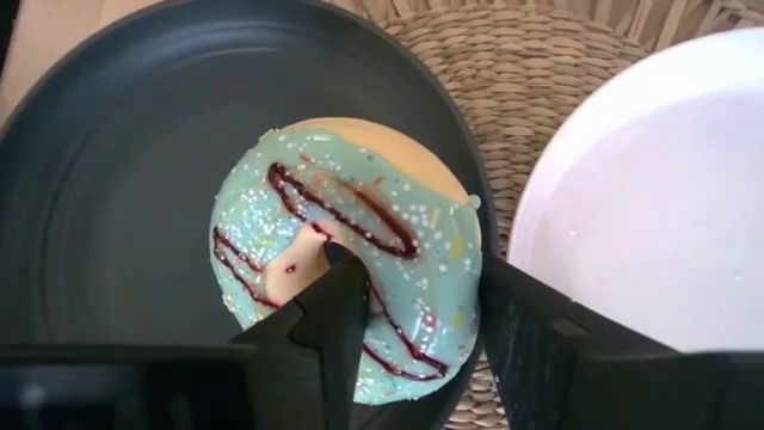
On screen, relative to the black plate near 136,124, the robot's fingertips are lower.
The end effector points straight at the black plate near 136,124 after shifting 11.3 centimetres left and 3.4 centimetres up.
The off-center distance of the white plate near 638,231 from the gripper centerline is 8.8 centimetres right.
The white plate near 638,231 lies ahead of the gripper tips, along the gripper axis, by 4.2 centimetres.
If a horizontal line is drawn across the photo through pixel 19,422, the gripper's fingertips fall above it.
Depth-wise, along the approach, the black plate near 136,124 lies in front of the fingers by 6.7 centimetres.
